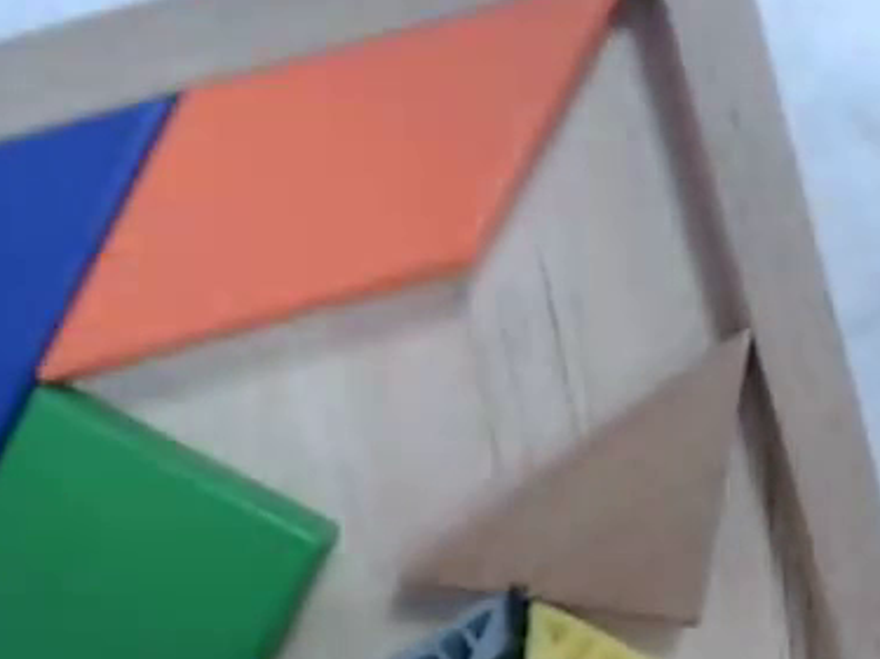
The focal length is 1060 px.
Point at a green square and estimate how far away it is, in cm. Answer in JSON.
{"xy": [116, 594], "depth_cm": 12.1}
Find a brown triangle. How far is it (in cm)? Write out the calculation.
Location: (606, 533)
Opposite edges: (573, 448), (692, 620)
Size in pixels = sqrt((692 - 573)^2 + (620 - 448)^2) = 209 px
Real size ≈ 2.6 cm
Distance from the camera = focal length * real size / size in pixels = 1060 * 2.6 / 209 = 13.2 cm
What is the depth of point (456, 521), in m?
0.13
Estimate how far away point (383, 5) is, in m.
0.12
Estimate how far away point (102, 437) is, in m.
0.12
